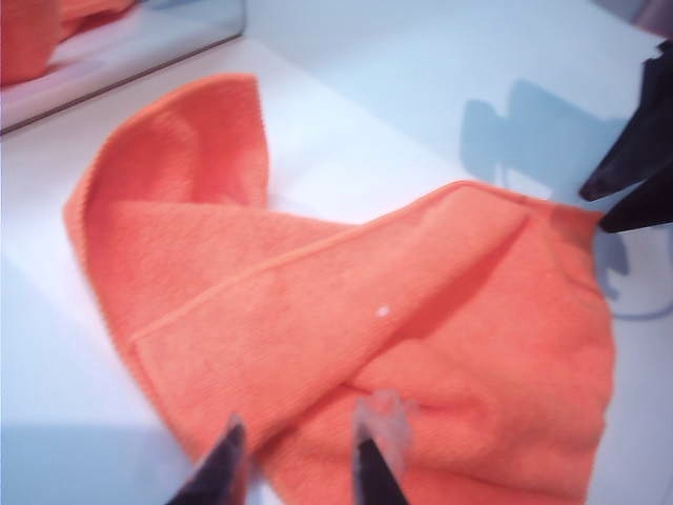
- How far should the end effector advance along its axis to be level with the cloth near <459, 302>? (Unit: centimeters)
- 14.2 cm
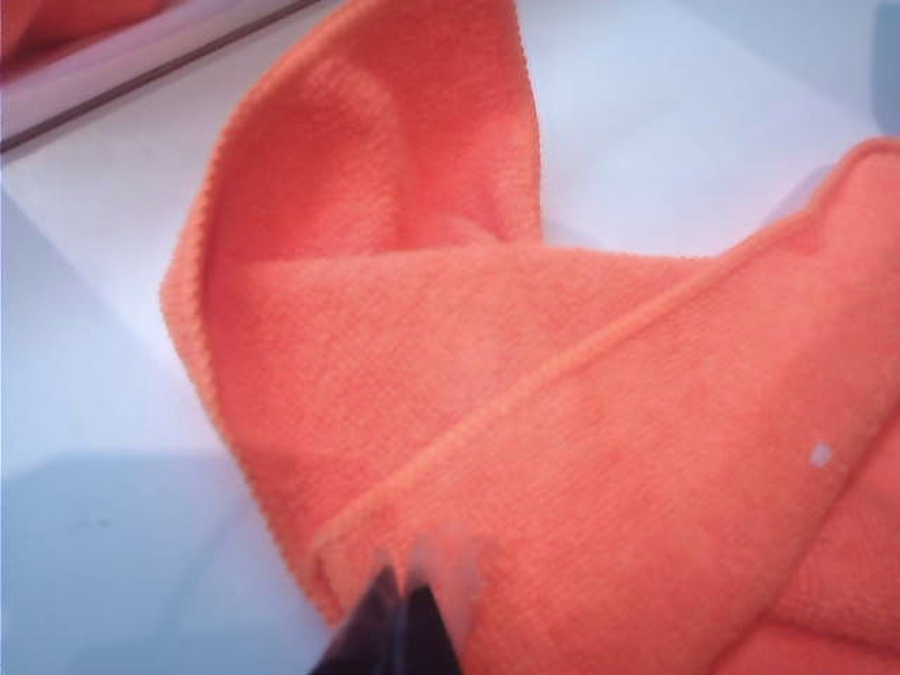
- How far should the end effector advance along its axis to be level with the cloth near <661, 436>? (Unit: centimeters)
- 4.1 cm
